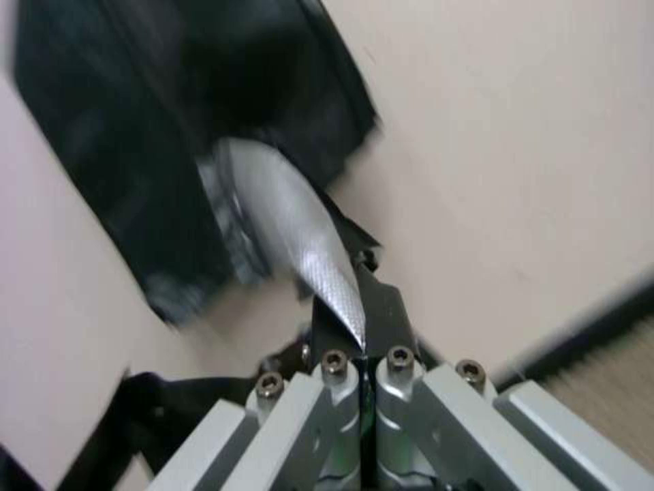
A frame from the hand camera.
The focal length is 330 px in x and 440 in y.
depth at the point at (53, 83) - 32.8 cm
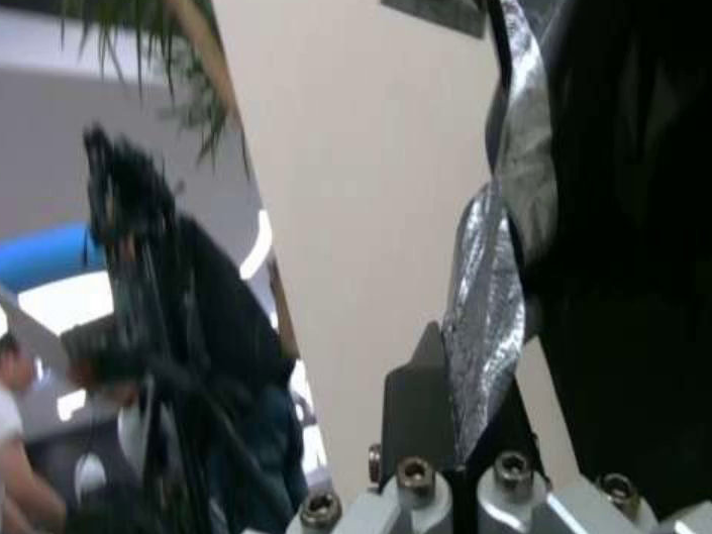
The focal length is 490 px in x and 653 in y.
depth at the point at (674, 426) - 22.0 cm
